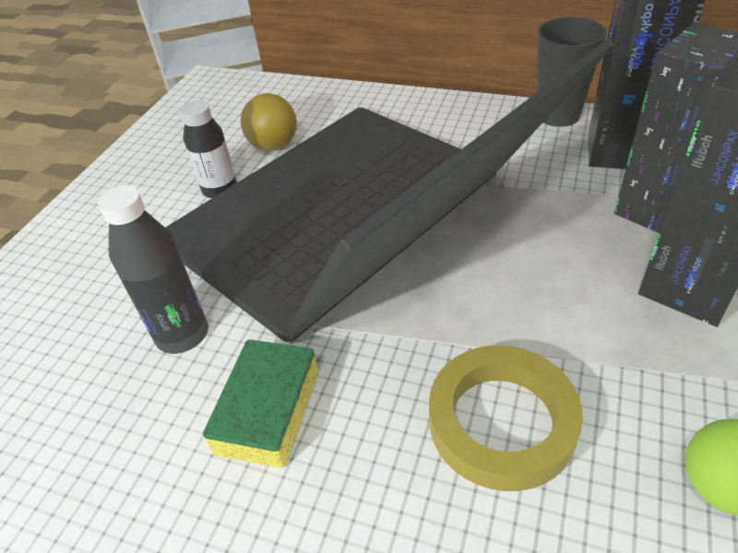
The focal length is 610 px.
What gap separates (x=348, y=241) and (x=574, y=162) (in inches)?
16.72

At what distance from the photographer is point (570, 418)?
0.443 metres

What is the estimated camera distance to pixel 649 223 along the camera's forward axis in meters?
0.602

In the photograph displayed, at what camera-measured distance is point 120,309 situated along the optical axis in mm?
589

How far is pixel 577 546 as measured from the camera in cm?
40.5

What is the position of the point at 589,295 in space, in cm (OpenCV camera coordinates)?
(19.9, 1.7, 55.3)

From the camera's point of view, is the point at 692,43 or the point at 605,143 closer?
the point at 692,43

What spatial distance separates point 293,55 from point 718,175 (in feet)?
2.769

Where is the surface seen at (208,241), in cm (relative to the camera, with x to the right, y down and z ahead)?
(-16.5, -3.7, 63.1)

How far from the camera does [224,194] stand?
0.685 m

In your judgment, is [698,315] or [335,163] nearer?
[698,315]

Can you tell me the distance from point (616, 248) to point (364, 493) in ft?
1.112

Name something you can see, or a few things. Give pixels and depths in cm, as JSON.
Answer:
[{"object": "cup", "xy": [564, 58], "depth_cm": 67.6}, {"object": "ball", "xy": [268, 122], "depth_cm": 70.9}, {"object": "bottle", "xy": [207, 149], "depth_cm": 65.4}]

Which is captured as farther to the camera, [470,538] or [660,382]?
[660,382]

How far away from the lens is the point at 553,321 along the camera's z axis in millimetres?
535

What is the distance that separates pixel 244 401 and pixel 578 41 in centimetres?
56.7

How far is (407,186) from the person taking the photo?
26.30 inches

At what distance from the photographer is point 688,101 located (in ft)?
1.665
